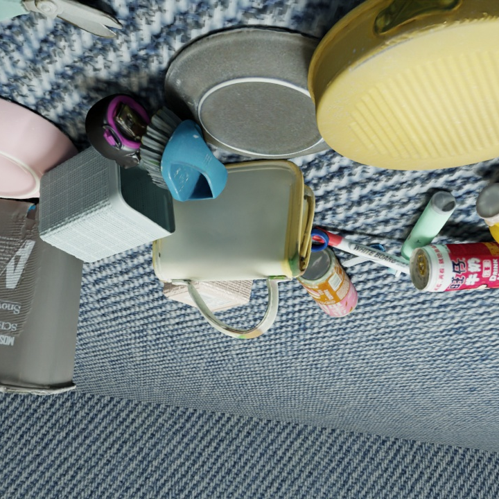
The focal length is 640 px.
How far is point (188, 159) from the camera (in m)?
0.555
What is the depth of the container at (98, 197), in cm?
64.6
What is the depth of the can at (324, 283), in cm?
87.1
